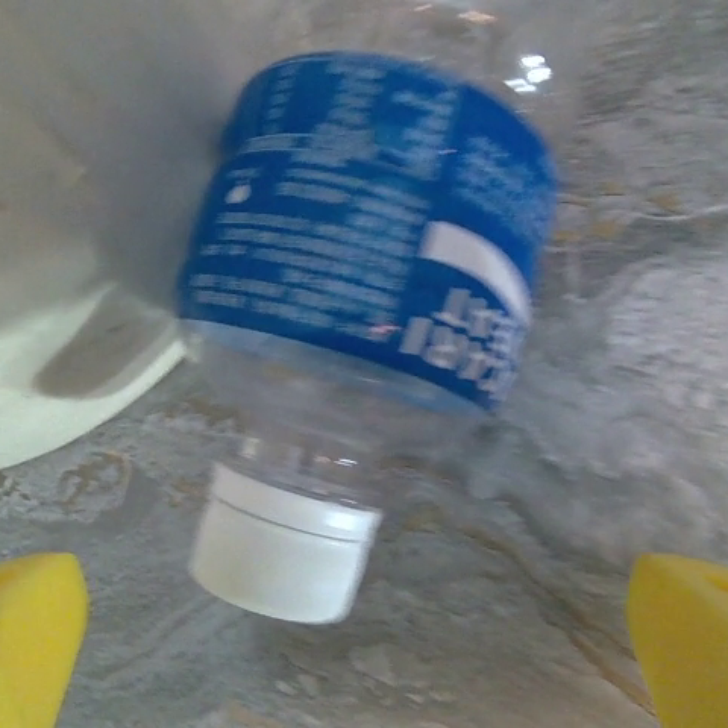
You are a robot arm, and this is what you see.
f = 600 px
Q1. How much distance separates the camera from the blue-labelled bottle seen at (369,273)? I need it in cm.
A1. 8.3 centimetres

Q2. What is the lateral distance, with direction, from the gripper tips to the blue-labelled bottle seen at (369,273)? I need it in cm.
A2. right by 0.2 centimetres

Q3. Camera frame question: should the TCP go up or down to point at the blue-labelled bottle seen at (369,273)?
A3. up

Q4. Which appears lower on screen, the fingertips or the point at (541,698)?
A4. the point at (541,698)

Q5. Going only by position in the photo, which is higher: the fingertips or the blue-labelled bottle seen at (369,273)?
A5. the blue-labelled bottle seen at (369,273)

